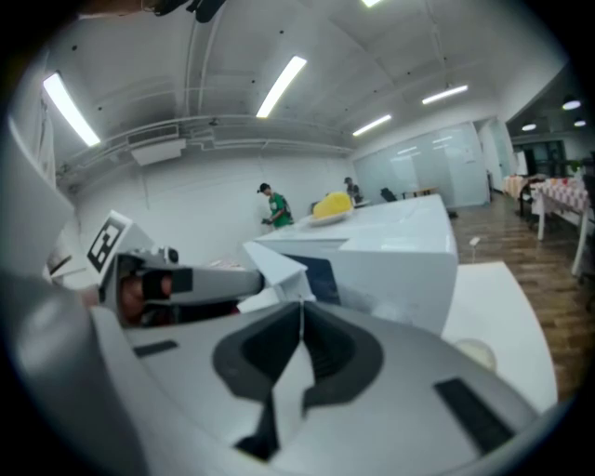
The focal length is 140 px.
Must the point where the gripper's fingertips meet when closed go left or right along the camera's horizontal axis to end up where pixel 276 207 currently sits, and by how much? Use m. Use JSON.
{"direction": "left", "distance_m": 0.488}

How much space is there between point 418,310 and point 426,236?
5.9 centimetres

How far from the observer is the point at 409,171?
3614 millimetres

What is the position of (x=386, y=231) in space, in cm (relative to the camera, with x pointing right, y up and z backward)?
(9.0, 0.1, -13.5)

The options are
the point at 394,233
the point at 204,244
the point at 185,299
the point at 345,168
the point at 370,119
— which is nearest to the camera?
the point at 185,299

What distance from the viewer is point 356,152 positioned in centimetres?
491.2

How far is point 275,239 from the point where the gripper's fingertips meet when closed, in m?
0.202

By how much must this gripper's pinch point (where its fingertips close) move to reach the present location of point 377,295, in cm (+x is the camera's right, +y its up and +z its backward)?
(7.5, -0.3, -0.3)

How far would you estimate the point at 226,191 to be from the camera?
2.778 metres

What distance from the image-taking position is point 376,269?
0.345 ft

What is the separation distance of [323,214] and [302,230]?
0.193ft

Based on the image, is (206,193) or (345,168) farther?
(345,168)

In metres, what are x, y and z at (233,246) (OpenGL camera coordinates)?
(-1.472, -0.297, -2.847)

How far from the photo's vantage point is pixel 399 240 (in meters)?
0.105

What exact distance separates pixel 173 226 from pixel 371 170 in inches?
241.42

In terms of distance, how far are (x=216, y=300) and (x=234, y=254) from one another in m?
3.114

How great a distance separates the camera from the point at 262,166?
3.263m

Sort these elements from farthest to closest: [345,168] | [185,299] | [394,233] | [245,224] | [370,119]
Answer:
[345,168] → [370,119] → [245,224] → [394,233] → [185,299]

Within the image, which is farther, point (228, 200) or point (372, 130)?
point (372, 130)

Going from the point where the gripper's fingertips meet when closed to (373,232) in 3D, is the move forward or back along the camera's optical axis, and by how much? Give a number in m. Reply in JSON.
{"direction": "forward", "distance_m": 0.038}

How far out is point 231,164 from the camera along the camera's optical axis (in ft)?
9.311

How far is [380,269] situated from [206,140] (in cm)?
337.2

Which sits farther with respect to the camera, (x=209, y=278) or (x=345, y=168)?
(x=345, y=168)

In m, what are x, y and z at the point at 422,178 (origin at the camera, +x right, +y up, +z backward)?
(3.755, 1.713, -3.351)

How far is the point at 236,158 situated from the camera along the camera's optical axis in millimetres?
2898

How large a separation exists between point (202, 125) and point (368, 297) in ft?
11.537

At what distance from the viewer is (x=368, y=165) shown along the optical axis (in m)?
4.703
